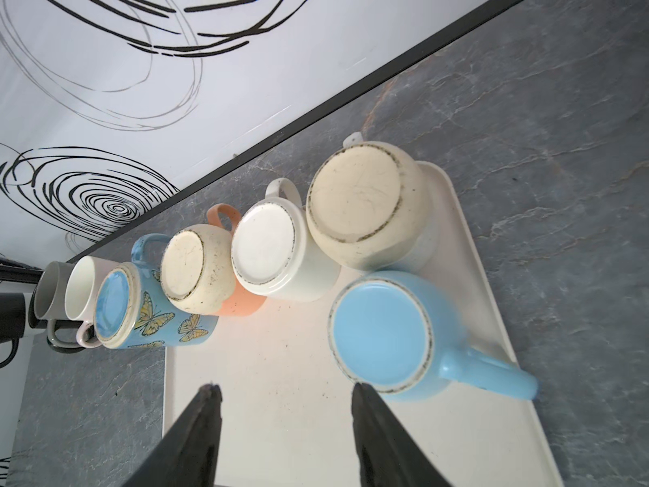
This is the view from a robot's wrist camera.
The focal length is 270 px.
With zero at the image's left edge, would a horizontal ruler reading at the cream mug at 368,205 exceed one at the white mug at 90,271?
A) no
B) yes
B

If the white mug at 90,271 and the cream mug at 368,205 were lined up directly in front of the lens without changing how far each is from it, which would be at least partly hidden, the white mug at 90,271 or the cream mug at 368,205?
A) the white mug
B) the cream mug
A

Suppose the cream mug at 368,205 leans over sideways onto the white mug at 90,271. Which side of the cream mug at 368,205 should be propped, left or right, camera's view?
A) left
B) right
A

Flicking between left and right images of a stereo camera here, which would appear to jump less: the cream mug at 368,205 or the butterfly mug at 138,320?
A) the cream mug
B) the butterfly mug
B

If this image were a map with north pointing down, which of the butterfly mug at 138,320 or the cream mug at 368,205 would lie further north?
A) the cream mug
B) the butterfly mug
B

